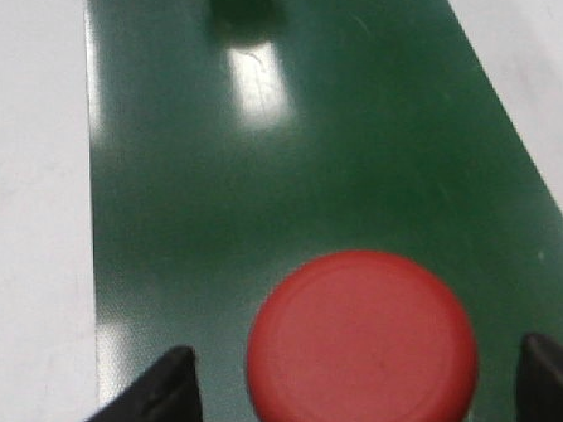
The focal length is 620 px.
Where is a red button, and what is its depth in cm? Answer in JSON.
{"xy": [363, 349], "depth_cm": 11.0}
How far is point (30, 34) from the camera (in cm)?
35.9
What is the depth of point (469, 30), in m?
0.352
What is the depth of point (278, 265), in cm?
19.3
